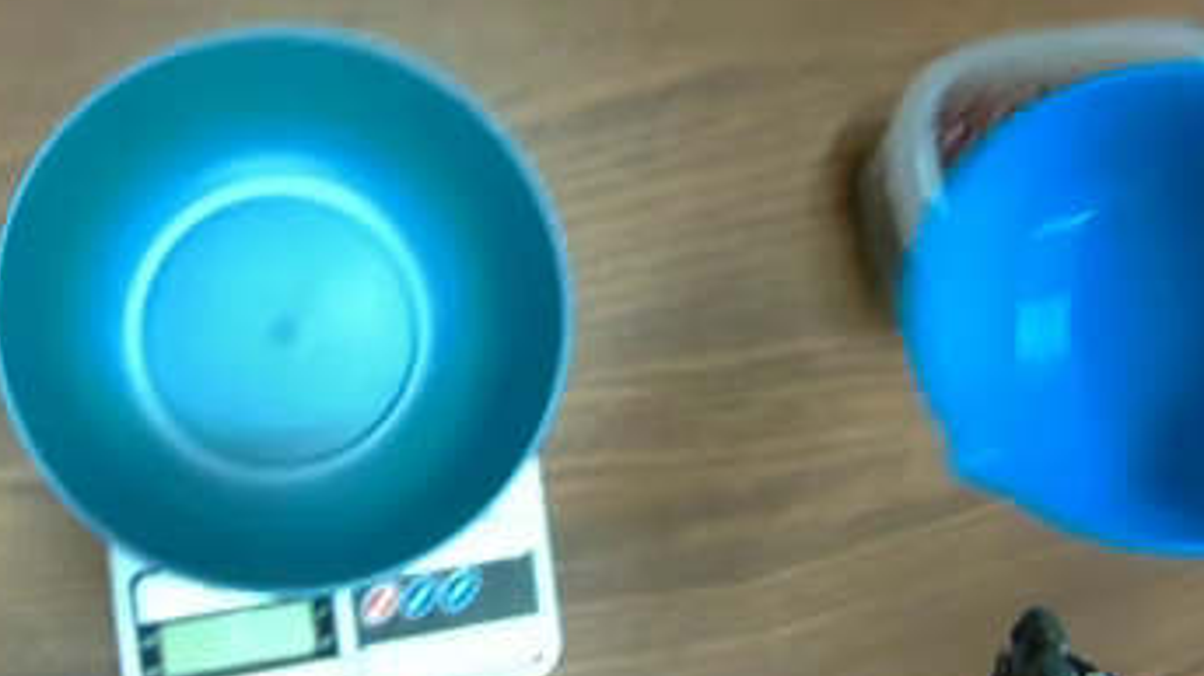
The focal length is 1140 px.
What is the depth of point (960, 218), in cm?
22.0
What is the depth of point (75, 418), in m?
0.346
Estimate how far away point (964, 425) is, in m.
0.222
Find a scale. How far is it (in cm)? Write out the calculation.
Location: (250, 663)
Edges: (122, 658), (551, 570)
Size in the image = sqrt((551 - 122)**2 + (658 - 570)**2) = 438 px
Actual size ~ 15.3 cm
Depth = focal length * actual size / size in the image = 1140 * 15.3 / 438 = 39.8 cm
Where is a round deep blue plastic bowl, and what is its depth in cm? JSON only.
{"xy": [281, 288], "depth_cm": 39.7}
